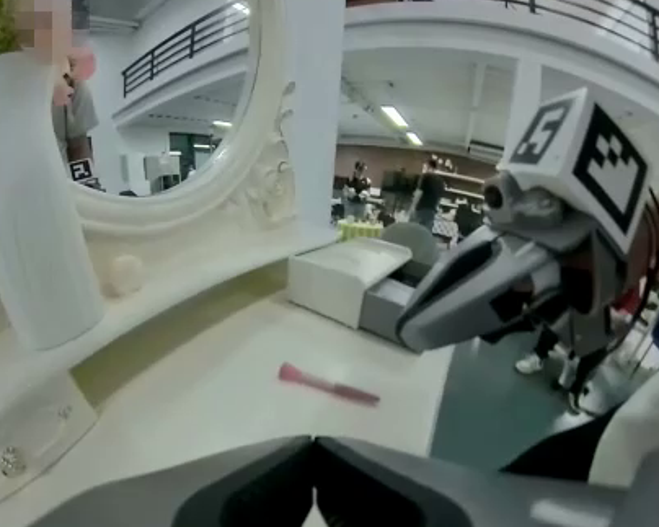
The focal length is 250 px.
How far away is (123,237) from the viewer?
253 millimetres

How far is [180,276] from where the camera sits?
0.952 feet

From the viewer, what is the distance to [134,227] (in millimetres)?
266

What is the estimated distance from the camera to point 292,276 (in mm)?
409

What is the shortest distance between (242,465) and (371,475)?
43 millimetres

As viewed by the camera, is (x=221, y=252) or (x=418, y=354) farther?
(x=221, y=252)

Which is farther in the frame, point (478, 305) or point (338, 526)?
point (478, 305)

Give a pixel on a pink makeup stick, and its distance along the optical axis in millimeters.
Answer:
(330, 385), 247 millimeters

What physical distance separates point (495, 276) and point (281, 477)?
151 millimetres

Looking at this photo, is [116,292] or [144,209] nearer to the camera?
[116,292]

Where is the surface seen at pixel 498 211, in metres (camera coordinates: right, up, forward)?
(0.121, 0.041, 0.163)

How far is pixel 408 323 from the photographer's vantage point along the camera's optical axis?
157 millimetres

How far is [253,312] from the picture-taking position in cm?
38.0

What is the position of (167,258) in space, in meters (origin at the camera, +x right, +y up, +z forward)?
(-0.239, 0.015, 0.324)

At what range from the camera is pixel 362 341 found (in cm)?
33.1

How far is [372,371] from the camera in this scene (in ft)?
0.906

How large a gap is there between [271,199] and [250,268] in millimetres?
228

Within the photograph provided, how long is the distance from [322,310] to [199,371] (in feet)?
0.678
